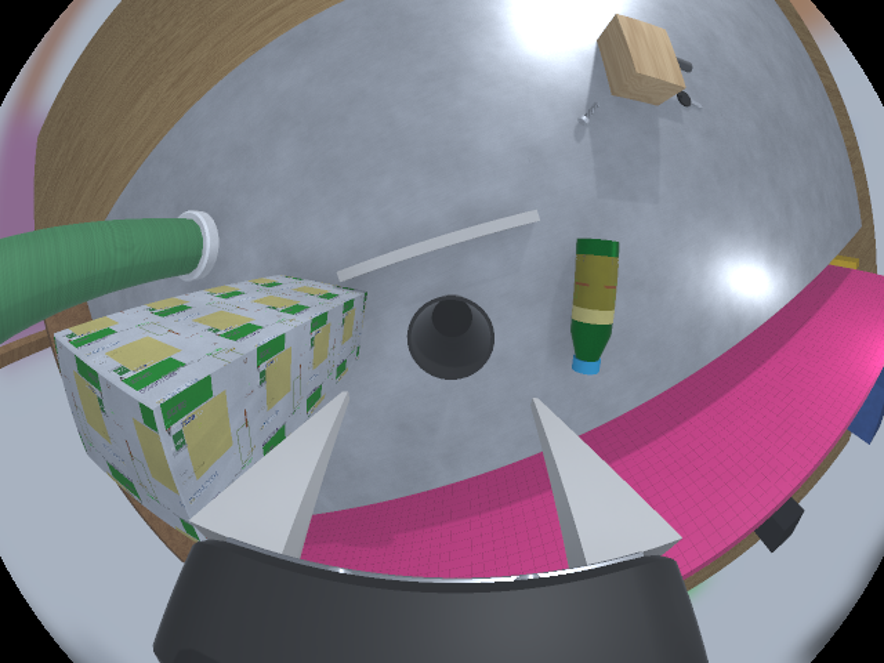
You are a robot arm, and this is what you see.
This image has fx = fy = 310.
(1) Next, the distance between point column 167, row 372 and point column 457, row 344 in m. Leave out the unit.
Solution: 0.241
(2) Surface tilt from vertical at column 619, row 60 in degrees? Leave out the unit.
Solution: 0
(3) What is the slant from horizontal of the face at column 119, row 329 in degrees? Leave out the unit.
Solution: 90
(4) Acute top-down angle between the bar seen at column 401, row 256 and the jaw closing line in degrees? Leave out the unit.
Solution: 19
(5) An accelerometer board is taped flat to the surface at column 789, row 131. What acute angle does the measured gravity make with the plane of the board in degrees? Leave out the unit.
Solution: 90
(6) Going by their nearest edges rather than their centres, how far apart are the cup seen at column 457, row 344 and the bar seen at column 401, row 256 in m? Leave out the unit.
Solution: 0.042
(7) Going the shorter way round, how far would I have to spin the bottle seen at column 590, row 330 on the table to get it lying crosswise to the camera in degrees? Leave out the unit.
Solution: 90
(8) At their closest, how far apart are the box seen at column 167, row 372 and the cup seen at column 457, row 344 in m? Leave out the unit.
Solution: 0.056
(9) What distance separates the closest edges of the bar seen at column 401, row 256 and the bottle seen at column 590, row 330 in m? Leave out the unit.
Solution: 0.041
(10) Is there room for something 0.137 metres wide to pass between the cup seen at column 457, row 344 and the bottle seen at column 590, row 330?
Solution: no
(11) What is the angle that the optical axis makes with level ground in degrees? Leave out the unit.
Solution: 75
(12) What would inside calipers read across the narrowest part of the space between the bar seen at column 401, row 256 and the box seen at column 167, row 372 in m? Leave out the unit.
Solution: 0.007
